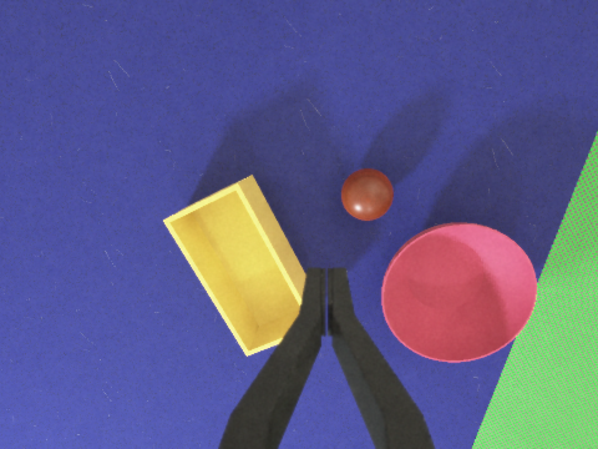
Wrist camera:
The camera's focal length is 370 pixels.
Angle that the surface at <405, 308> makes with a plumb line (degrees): 42
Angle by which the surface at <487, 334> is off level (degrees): 66
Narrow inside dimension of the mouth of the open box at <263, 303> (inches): 2
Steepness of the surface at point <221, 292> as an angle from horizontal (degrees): 89
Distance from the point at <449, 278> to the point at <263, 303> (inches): 6
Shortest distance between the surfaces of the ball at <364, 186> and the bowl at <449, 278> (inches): 1
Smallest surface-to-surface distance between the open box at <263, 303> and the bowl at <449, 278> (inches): 2
